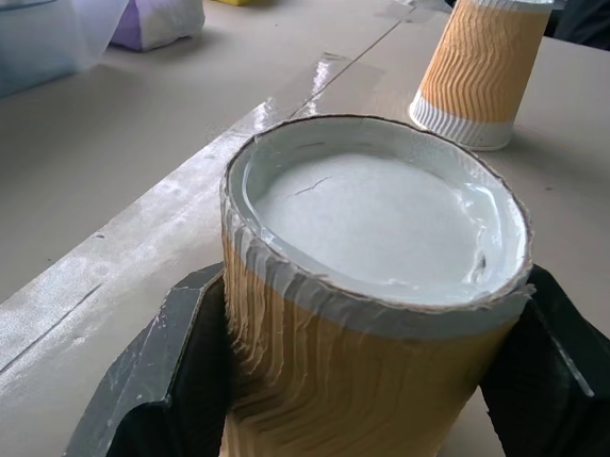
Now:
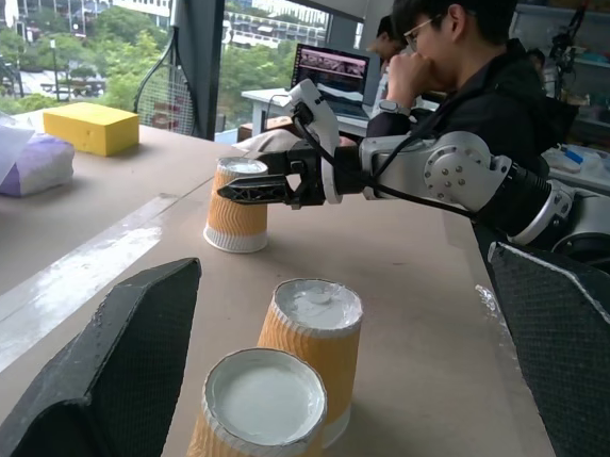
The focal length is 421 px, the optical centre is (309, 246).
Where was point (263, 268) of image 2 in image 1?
[519, 174]
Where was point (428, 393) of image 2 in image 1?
out of view
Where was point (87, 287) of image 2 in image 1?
hidden
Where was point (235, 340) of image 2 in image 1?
hidden
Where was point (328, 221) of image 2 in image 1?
[572, 104]
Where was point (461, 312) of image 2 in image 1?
out of view
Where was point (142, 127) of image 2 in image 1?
out of view
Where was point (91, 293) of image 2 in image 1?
hidden
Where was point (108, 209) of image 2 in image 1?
[259, 72]
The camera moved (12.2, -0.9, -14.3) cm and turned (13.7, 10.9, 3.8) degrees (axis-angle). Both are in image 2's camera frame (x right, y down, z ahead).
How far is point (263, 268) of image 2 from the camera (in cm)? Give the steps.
Match in image 1: (519, 174)
Lens distortion: small
With the camera's turn undone = (519, 174) rotated by (-13.7, -10.9, -3.8) degrees = (423, 267)
Shift in x = 423 − 263 = 160 px
Pixels from centre = 423 − 309 = 114 px
Depth = (focal length × move right − pixels from centre × move ahead) ÷ shift = (421 × 12.2 − 114 × (-14.3)) ÷ 160 = (5136.2 − (-1630.2)) ÷ 160 = 6766.4 ÷ 160 = 42.3 cm
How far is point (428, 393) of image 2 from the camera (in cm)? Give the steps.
Match in image 1: out of view, so can't triangulate
Estimated depth ≈ 30.7 cm
